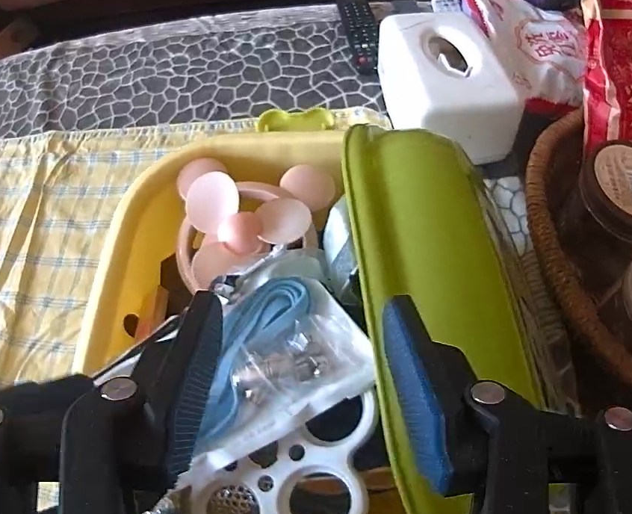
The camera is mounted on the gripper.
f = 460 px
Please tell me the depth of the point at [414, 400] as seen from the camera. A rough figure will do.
4 inches
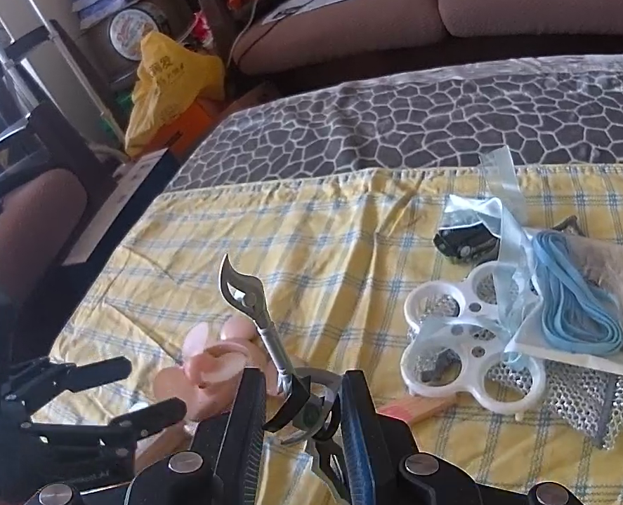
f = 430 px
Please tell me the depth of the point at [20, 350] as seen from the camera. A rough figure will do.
30 inches
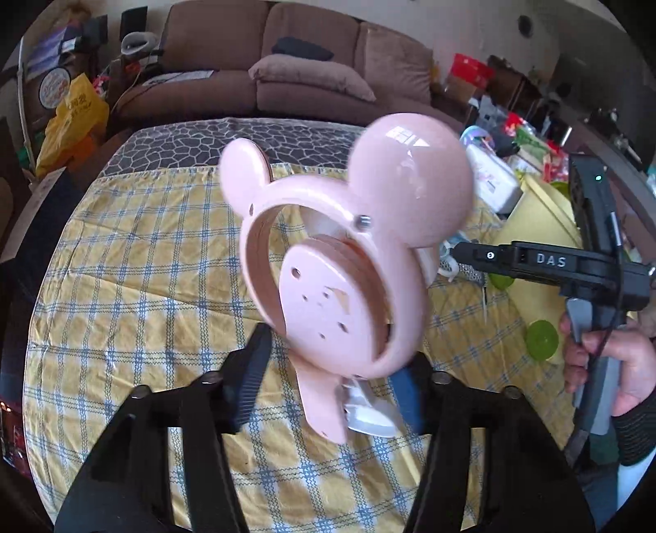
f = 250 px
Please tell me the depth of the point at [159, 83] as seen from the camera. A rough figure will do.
26 inches
